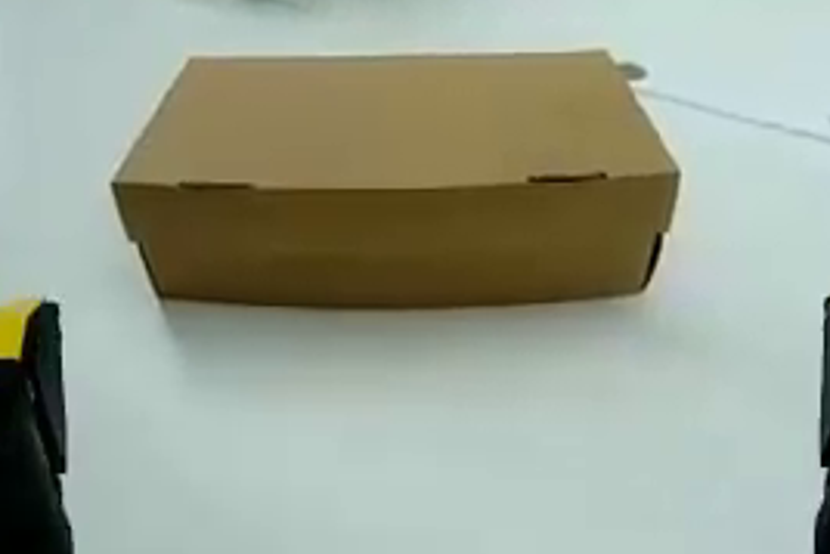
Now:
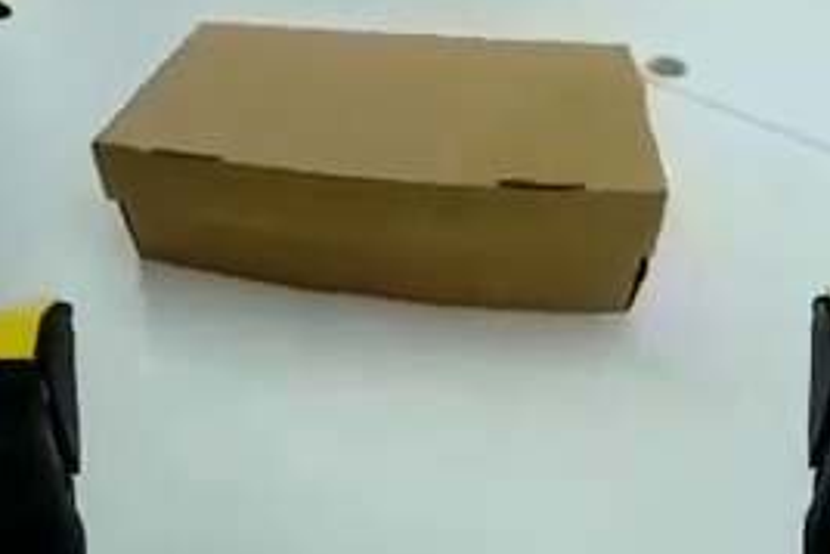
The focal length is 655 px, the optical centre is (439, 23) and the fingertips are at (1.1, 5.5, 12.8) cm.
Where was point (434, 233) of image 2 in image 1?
[453, 237]
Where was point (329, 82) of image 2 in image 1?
[337, 104]
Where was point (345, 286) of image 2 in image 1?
[360, 301]
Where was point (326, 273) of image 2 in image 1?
[342, 291]
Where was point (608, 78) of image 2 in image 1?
[595, 80]
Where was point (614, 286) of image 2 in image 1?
[631, 266]
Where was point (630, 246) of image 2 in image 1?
[645, 226]
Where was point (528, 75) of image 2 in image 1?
[523, 83]
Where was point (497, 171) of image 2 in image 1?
[524, 169]
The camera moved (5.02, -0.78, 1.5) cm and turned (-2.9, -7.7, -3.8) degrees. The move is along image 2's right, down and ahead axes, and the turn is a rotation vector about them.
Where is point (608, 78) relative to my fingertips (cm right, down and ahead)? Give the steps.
In image 1: (595, 80)
Lens distortion: small
Corrected for the turn = (595, 80) rotated by (2.9, 7.7, 3.8) degrees = (688, 62)
Disparity in x = 688 - 608 = 80 px
Pixels from centre = 688 - 439 = 249 px
Depth = (focal length * move right - pixels from centre * move ahead) / disparity = (655 * 5.02 - 249 * 1.5) / 80 = (3288.1 - 373.5) / 80 = 2914.6 / 80 = 36.4 cm
Right of the camera ≈ 9.7 cm
Down from the camera ≈ 3.2 cm
Offset = (right, down, depth) - fingertips = (9.7, 3.2, 36.4) - (1.1, 5.5, 12.8) = (8.6, -2.3, 23.6) cm
Is that point where the fingertips would close? no
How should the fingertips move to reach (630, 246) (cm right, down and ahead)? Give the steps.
In image 1: (645, 226)
Lens distortion: large, but it has little effect on this depth
Corrected for the turn = (645, 226) rotated by (2.9, 7.7, 3.8) degrees = (729, 216)
Disparity in x = 729 - 630 = 99 px
Pixels from centre = 729 - 439 = 290 px
Depth = (focal length * move right - pixels from centre * move ahead) / disparity = (655 * 5.02 - 290 * 1.5) / 99 = (3288.1 - 435) / 99 = 2853.1 / 99 = 28.8 cm
Right of the camera ≈ 9.1 cm
Down from the camera ≈ 10.6 cm
Offset = (right, down, depth) - fingertips = (9.1, 10.6, 28.8) - (1.1, 5.5, 12.8) = (8.0, 5.1, 16.0) cm
Is that point where the fingertips would close? no
